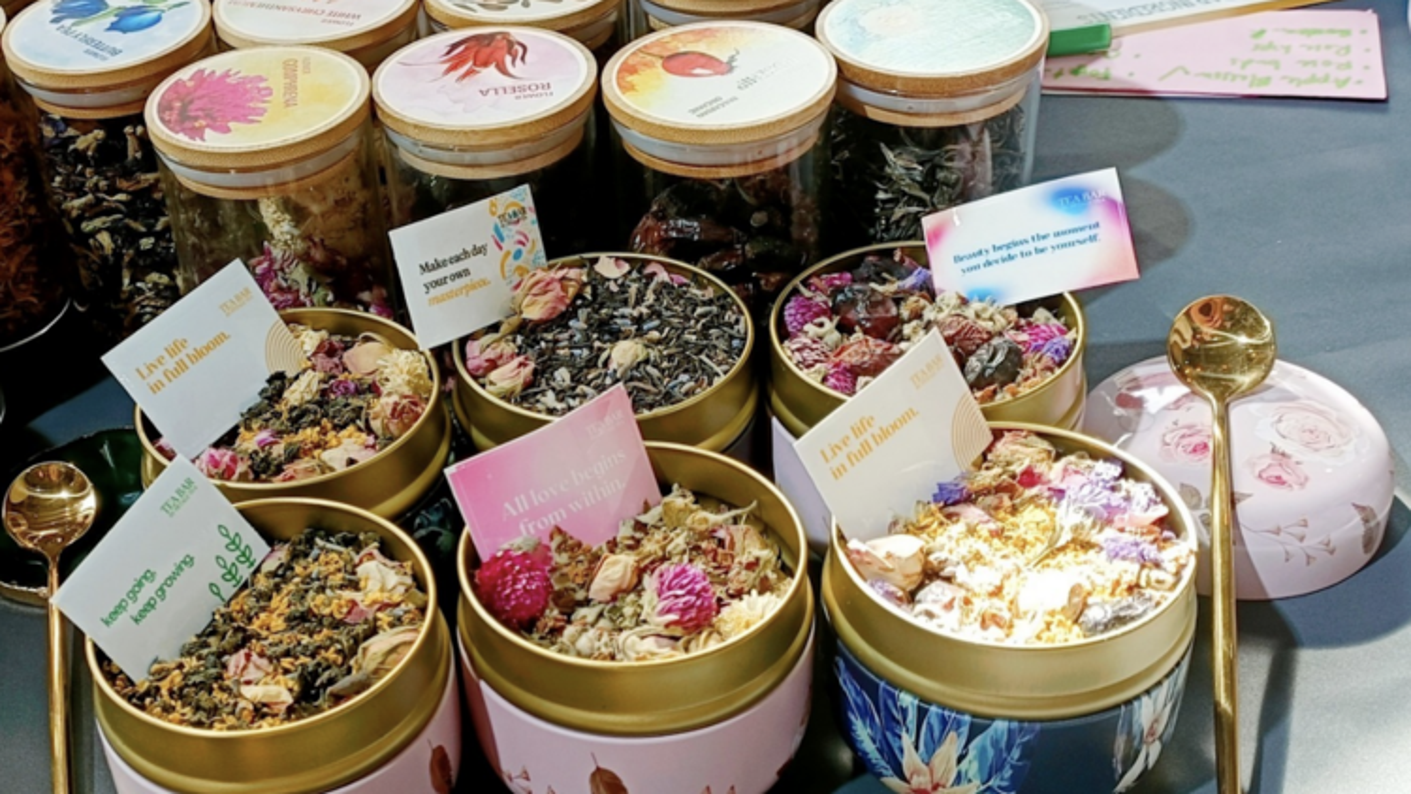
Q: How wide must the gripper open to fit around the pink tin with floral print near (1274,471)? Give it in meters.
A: 0.090 meters
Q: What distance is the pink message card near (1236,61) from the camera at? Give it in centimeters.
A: 83.0 centimeters
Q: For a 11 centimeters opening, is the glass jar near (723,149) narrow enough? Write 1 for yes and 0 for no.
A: 1
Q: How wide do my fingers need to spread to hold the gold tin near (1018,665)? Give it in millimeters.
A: 83 millimeters
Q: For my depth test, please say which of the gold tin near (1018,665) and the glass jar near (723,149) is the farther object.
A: the glass jar
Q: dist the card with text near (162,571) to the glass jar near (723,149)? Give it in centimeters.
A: 19.4 centimeters
